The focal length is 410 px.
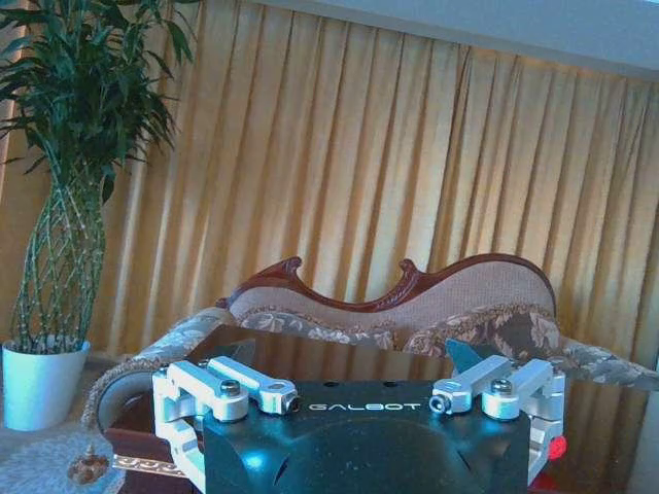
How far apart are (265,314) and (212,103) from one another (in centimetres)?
146.3

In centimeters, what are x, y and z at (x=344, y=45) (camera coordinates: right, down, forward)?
(8.5, -128.0, 251.2)

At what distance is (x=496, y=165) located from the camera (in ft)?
8.627

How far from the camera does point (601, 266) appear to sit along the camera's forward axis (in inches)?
105.88

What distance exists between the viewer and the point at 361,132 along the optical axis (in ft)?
8.329

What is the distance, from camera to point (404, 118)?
2.550 meters

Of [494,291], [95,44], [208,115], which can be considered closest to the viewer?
[95,44]

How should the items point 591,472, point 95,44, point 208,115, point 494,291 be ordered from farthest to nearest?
point 208,115
point 494,291
point 95,44
point 591,472

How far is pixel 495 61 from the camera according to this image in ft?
8.510

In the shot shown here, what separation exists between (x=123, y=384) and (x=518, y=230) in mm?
2441

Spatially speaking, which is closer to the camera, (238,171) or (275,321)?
(275,321)

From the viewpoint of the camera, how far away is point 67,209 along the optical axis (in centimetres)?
176.5

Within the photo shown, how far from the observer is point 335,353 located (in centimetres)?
76.9

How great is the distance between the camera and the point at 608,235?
2.683m

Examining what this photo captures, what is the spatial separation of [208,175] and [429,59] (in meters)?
1.571

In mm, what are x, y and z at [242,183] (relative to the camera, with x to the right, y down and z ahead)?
(-549, -419, 2515)

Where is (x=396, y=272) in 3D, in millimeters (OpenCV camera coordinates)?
(419, 135, 2570)

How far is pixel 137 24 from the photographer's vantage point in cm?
185.4

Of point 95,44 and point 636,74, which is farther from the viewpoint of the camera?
point 636,74

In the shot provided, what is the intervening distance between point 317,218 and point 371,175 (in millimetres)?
434

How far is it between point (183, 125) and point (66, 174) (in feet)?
2.899

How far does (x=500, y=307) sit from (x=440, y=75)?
1.549 m

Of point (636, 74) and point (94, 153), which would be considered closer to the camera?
point (94, 153)
